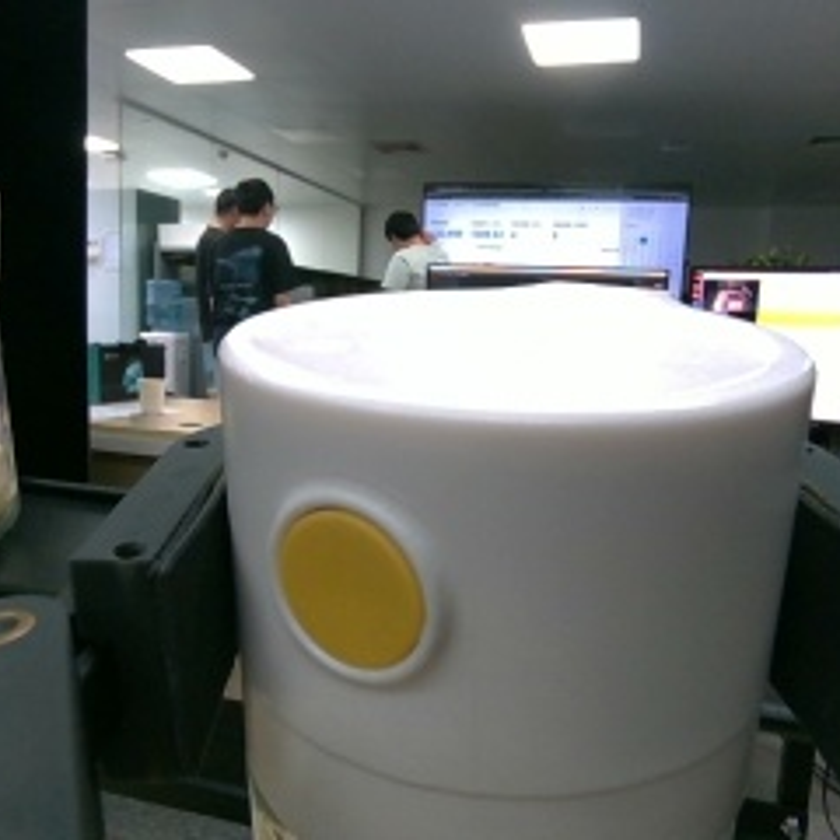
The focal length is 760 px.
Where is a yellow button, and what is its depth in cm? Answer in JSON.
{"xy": [351, 589], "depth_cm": 5.8}
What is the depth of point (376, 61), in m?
3.874
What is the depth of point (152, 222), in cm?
505.6
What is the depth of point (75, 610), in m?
0.070
